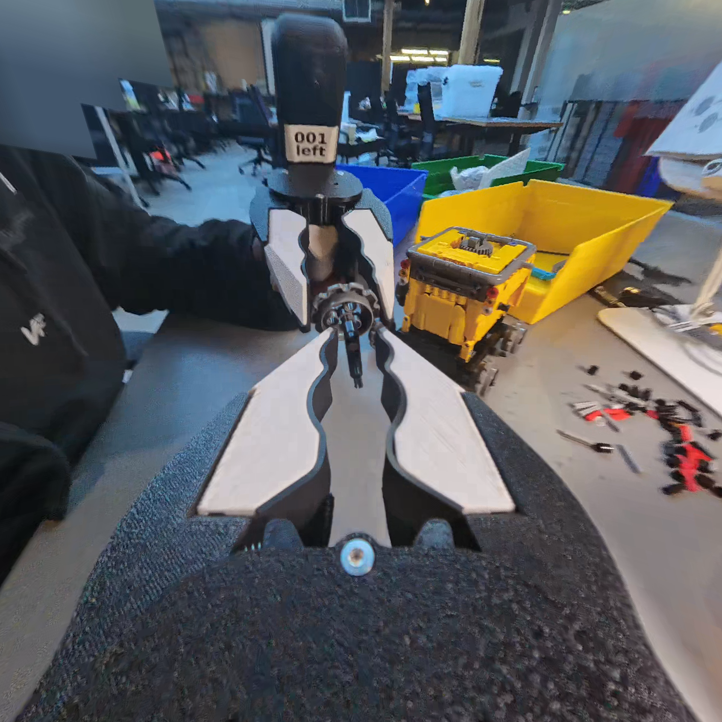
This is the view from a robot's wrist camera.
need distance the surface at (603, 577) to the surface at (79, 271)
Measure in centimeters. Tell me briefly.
It's about 37.9 centimeters.
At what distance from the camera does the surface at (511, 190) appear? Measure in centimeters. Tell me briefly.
I'd say 52.5 centimeters.
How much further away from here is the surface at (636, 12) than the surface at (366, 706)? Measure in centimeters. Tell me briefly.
By about 337.8 centimeters.
